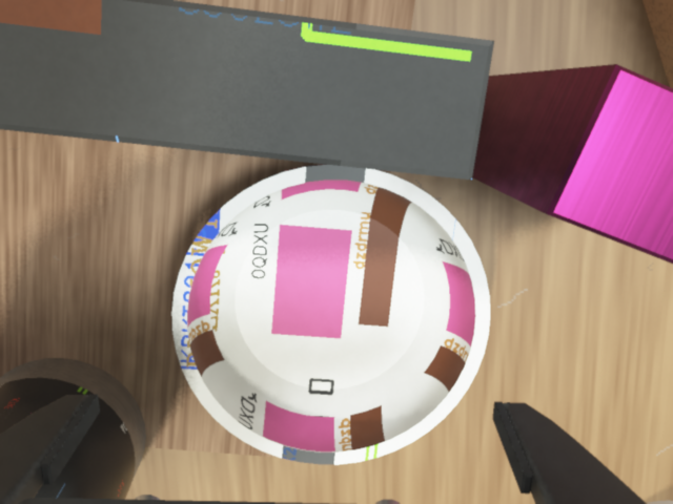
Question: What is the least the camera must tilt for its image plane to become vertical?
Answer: 75°

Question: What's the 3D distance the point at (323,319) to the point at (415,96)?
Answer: 13.0 cm

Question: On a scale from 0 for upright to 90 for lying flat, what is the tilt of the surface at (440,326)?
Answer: 49°

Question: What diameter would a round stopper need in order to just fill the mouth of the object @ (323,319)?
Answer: 8.4 cm

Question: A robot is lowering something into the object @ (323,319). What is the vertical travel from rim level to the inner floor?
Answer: 1.9 cm

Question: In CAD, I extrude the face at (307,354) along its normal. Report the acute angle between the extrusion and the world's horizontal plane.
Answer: 90°

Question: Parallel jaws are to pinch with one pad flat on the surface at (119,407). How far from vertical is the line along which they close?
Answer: 89°

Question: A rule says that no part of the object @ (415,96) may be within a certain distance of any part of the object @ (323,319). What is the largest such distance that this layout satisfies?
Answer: 0.9 cm

